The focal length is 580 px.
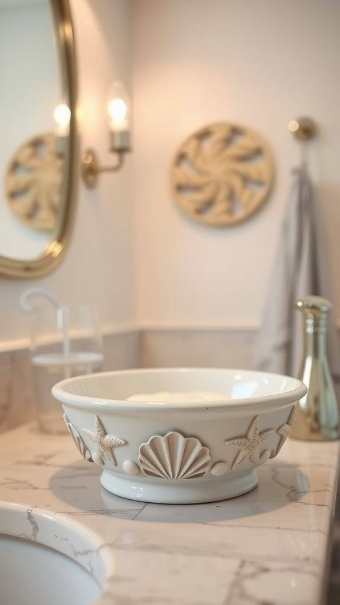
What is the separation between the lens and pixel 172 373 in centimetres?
91

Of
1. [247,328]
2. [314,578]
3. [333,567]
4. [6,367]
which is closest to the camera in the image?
[314,578]

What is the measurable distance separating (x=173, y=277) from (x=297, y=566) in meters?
1.19

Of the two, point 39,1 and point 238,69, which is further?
point 238,69

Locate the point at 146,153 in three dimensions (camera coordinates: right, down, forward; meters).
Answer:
(-0.07, -0.42, 1.66)

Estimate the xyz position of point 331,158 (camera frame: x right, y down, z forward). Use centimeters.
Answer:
(41, -36, 147)

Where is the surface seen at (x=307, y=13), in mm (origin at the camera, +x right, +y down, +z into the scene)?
(352, -740, 1490)

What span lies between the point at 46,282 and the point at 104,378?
1.41 ft

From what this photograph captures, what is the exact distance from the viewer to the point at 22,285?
1125 millimetres

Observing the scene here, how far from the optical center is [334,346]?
1.37 meters

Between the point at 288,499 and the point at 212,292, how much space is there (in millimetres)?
969

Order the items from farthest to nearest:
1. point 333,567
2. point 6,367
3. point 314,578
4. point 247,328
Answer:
point 247,328 → point 333,567 → point 6,367 → point 314,578

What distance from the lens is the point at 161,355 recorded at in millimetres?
1637

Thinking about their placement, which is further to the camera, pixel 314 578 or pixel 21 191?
pixel 21 191

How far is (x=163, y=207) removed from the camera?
5.37ft

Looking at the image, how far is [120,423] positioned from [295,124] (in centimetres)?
111

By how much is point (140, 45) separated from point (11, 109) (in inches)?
28.0

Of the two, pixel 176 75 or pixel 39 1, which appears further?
pixel 176 75

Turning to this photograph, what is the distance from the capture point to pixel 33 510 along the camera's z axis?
2.05 ft

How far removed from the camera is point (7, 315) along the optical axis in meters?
1.08

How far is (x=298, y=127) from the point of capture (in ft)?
4.81

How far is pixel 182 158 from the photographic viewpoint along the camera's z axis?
5.25 feet

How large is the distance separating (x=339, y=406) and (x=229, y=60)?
0.94 metres
